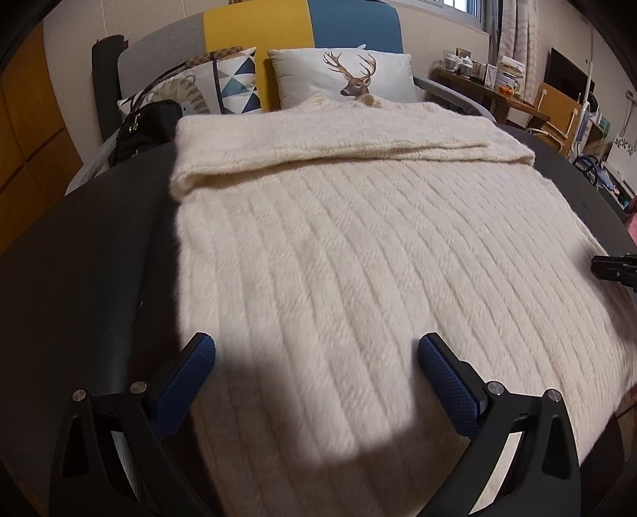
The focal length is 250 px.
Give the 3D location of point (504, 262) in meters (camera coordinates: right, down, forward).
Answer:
(0.139, 0.002, 0.146)

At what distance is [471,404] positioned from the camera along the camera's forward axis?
0.061m

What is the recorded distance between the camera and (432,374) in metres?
0.094

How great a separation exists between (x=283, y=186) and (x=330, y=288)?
0.101 meters

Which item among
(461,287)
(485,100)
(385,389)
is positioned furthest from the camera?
(485,100)

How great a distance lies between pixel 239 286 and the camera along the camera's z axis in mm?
140

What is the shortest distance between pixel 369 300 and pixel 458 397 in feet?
0.238

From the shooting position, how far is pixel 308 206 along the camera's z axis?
17.9 cm

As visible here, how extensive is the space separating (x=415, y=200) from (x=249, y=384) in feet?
0.577

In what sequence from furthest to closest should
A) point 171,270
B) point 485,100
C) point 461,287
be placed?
point 485,100 > point 171,270 > point 461,287

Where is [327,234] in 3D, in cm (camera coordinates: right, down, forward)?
(0.6, -1.6, 16.2)

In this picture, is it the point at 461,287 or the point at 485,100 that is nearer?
the point at 461,287

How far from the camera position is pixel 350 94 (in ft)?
2.124

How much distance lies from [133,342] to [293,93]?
76.7 centimetres

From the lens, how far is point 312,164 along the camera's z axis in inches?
8.39

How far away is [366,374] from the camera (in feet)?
0.355

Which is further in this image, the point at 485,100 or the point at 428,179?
the point at 485,100

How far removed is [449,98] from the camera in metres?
0.599

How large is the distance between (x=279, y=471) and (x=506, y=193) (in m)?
0.303

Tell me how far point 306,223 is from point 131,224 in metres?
0.197

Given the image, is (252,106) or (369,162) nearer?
(369,162)

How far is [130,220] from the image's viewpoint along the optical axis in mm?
210

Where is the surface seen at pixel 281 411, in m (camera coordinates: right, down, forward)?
(-0.017, 0.072, 0.099)
